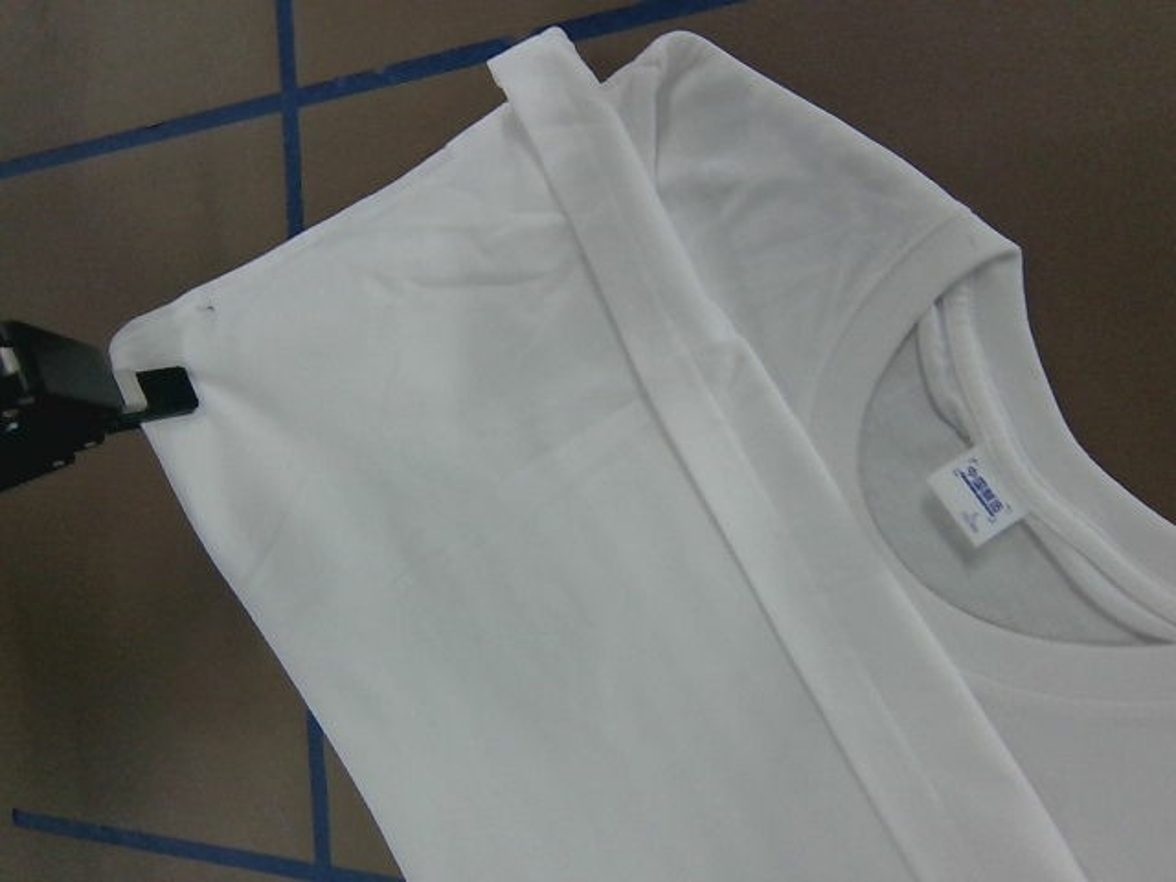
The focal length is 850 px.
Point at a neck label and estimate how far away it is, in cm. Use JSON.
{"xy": [969, 487], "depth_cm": 31.2}
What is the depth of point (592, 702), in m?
0.357
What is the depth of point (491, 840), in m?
0.376
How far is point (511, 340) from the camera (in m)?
0.368
